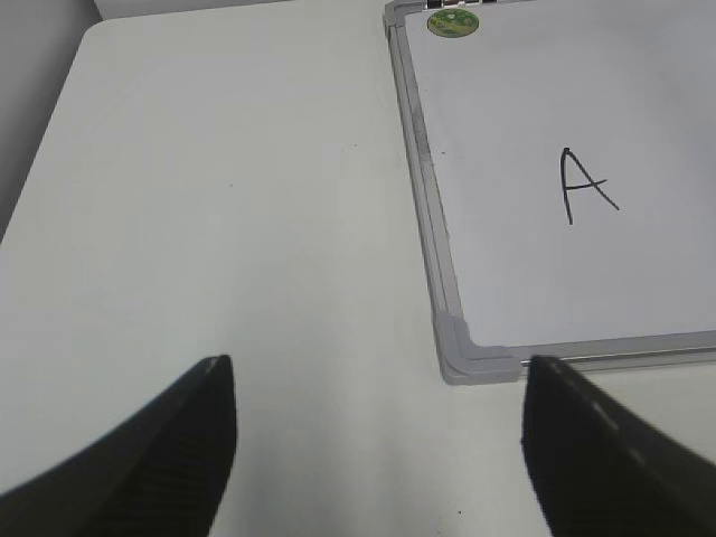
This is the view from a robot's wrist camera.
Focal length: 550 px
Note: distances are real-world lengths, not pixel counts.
the spot at pixel column 357, row 497 → the spot at pixel column 10, row 270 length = 32.8 cm
the white table located at column 224, row 201 → the spot at pixel column 234, row 186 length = 1.9 cm
the spot at pixel column 601, row 76 → the spot at pixel column 511, row 38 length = 10.1 cm
the spot at pixel column 684, row 432 → the spot at pixel column 383, row 307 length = 20.5 cm
the spot at pixel column 234, row 186 depth beyond the spot at pixel column 684, row 432 = 14.4 cm
depth of the white table located at column 224, row 201 = 47.5 cm
distance camera to the spot at pixel column 601, row 76 = 53.0 cm
